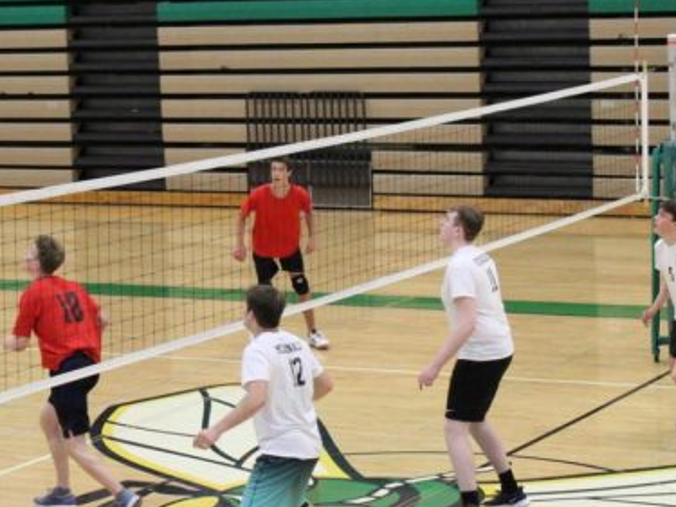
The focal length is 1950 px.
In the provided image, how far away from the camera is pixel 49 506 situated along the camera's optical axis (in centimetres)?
1129

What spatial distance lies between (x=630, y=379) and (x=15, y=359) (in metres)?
4.91

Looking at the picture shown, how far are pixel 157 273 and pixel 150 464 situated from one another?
7.31 metres

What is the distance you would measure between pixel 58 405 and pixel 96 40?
1479 centimetres

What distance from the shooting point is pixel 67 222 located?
2365 centimetres

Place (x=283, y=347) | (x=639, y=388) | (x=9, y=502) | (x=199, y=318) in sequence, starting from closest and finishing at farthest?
1. (x=283, y=347)
2. (x=9, y=502)
3. (x=639, y=388)
4. (x=199, y=318)

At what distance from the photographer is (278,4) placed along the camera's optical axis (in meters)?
24.0

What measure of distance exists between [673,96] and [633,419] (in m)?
2.97

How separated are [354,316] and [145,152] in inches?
342

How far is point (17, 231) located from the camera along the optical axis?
2247cm

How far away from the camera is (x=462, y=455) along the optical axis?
10.3 m

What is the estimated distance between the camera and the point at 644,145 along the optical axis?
48.9 ft

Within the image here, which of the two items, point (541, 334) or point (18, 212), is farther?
point (18, 212)

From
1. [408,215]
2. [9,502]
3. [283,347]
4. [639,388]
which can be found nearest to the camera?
[283,347]

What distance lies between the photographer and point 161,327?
16.4 m

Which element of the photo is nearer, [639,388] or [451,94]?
[639,388]

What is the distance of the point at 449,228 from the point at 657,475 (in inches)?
95.4

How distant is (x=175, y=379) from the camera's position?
48.3ft

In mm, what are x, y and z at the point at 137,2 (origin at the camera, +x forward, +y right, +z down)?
(24835, -2568, -3224)

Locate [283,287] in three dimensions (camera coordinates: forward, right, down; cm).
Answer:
(1823, -51, 32)

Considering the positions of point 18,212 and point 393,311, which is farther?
point 18,212

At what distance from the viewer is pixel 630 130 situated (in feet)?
73.1

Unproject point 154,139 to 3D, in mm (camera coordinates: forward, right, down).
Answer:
(25081, -2376, -1468)
